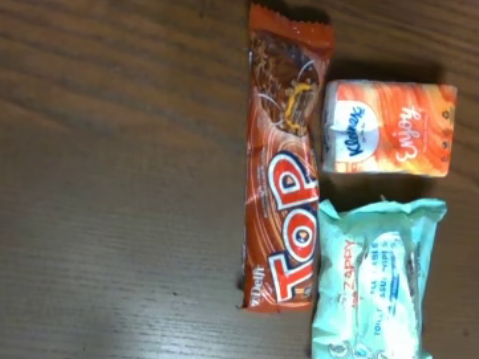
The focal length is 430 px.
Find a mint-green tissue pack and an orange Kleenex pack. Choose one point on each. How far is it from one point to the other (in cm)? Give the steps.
Mint-green tissue pack: at (378, 237), depth ≈ 25.5 cm
Orange Kleenex pack: at (386, 118), depth ≈ 24.2 cm
Offset across the image ≈ 6.7 cm
Depth offset = 25.5 - 24.2 = 1.3 cm
Distance = √(offset across the image² + depth offset²) = √(6.7² + 1.3²) = 6.8 cm
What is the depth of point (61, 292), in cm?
25.8
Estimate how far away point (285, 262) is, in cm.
25.6
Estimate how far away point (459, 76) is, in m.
0.27
